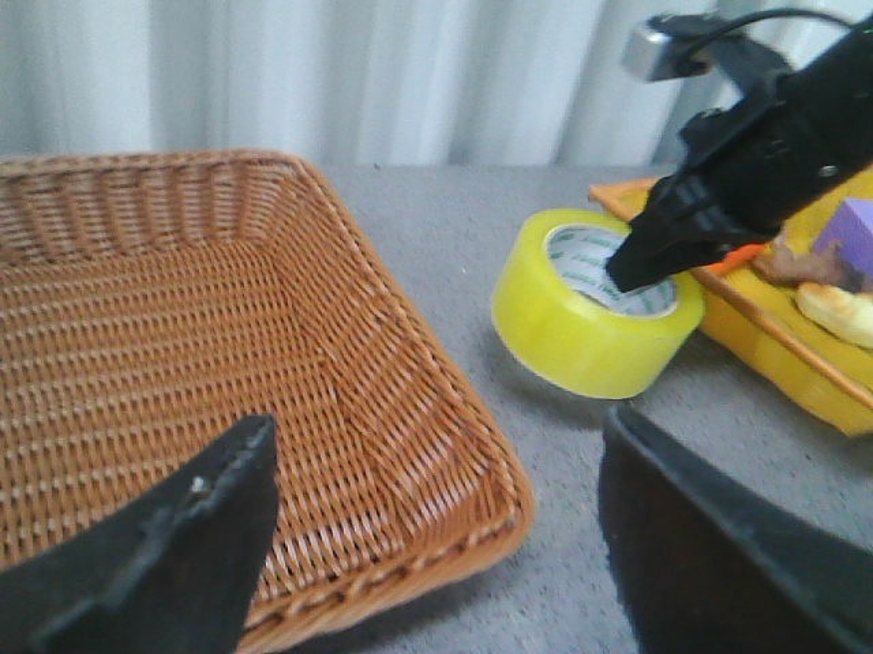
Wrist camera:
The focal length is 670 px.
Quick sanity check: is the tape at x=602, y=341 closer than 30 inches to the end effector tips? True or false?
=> True.
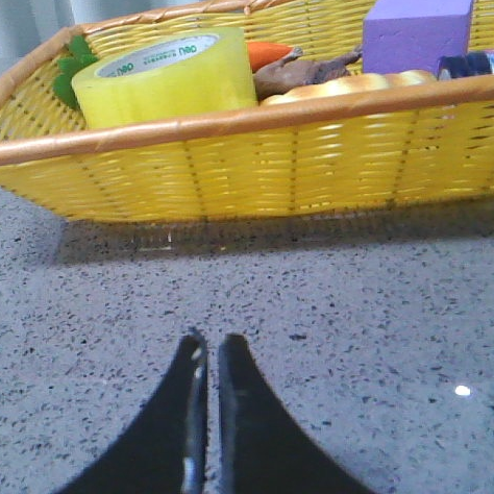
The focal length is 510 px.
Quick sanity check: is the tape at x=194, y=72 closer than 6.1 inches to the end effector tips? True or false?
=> False.
